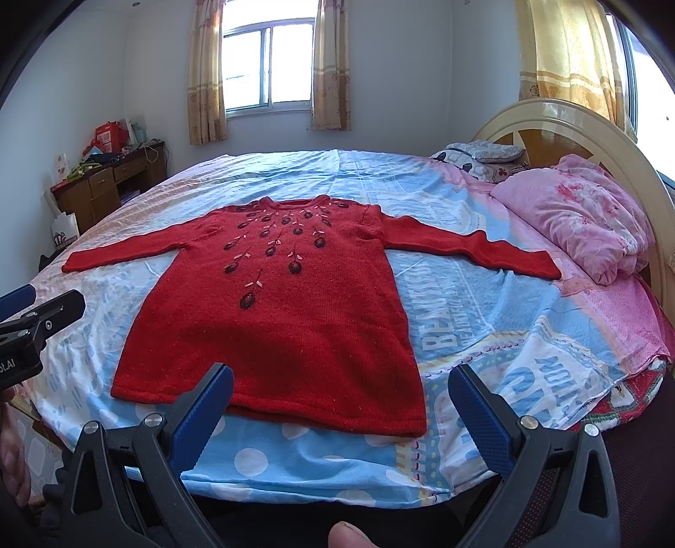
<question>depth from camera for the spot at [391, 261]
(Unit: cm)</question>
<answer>Around 38.8cm</answer>
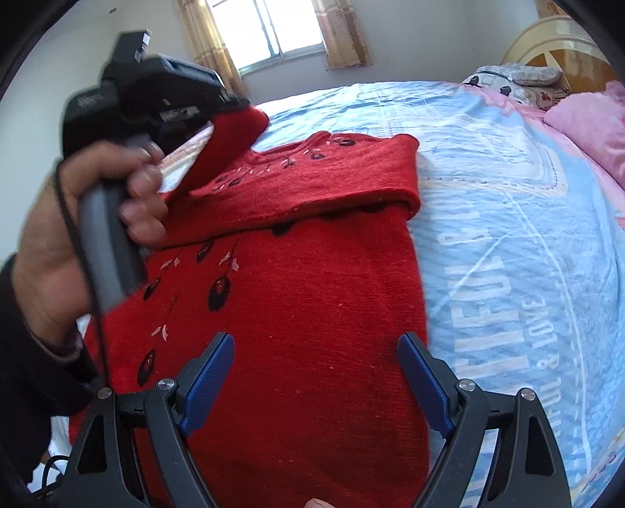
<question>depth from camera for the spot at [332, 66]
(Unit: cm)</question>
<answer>Around 140.5cm</answer>
